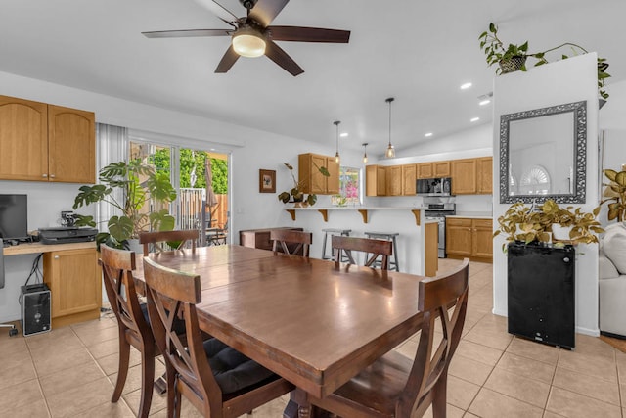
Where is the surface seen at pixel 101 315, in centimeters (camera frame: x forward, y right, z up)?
(327, -234, -118)

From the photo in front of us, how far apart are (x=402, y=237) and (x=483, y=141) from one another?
382 cm

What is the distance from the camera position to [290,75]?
361 cm

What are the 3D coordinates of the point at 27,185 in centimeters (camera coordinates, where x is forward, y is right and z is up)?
(314, -303, 25)

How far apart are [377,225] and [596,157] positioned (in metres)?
2.65

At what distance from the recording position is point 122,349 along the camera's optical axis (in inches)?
70.9

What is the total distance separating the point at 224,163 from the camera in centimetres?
519

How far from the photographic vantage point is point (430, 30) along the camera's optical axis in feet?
9.84

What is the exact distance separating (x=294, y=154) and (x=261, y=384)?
527 cm

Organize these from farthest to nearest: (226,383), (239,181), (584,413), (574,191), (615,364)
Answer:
(239,181), (574,191), (615,364), (584,413), (226,383)

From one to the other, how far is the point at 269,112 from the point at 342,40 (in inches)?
109

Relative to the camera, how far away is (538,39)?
3.38m

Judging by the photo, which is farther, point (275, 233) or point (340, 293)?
point (275, 233)

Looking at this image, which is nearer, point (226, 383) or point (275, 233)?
point (226, 383)

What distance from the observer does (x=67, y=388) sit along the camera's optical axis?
199 cm

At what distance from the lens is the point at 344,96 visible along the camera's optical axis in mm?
4367

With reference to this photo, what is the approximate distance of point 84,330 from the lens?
2.90 m

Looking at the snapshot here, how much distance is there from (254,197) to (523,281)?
13.5 feet

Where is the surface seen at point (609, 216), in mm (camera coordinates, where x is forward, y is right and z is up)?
(3633, 3647, -96)

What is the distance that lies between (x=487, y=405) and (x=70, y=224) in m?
4.16

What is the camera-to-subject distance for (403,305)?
117cm

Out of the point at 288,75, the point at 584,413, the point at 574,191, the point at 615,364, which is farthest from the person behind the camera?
the point at 288,75

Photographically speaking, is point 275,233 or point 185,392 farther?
point 275,233
